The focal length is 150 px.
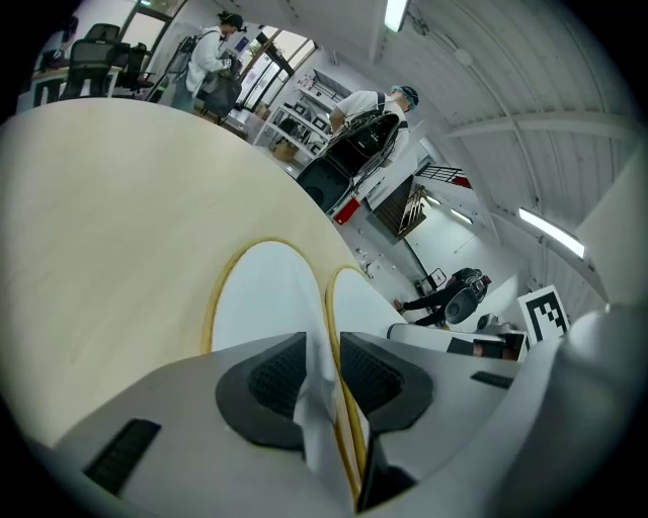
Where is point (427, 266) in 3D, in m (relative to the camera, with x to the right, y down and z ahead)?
(3.511, 0.308, 4.727)

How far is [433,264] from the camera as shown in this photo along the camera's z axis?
455.7 cm

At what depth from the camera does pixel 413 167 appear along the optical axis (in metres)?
3.957

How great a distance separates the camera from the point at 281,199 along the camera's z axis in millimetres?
287

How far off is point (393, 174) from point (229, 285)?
5.605m

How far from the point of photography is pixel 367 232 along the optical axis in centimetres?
377.5

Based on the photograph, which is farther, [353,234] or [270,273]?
[353,234]

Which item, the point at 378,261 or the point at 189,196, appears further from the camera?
the point at 378,261

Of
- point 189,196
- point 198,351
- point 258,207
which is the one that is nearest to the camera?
point 198,351

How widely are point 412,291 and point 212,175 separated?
3.876 m

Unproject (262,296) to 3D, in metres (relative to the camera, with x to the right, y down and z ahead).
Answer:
(-0.055, 0.034, 0.125)

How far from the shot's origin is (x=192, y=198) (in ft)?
0.524

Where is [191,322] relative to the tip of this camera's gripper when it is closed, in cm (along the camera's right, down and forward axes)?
(-11.6, -0.1, -1.5)

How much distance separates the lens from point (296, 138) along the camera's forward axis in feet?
7.721

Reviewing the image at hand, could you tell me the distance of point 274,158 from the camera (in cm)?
240.3

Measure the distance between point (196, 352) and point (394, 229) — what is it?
595.2cm

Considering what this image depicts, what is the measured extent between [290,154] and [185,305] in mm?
3162

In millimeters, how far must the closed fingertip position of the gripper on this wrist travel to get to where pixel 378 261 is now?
3004

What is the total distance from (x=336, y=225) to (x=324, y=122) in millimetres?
1768

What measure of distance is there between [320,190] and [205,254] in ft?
3.449

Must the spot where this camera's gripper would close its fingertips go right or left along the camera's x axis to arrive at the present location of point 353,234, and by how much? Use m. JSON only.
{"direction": "right", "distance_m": 0.550}

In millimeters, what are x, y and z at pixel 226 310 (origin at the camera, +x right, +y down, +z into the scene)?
(-88, 46, 118)

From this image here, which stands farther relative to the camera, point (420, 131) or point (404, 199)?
point (404, 199)

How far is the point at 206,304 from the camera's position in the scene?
110 millimetres

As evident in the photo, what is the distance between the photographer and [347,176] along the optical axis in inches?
38.19

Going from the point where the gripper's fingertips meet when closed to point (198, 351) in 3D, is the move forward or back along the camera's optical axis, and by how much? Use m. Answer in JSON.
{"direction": "back", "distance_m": 0.024}

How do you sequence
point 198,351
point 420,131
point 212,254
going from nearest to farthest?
1. point 198,351
2. point 212,254
3. point 420,131
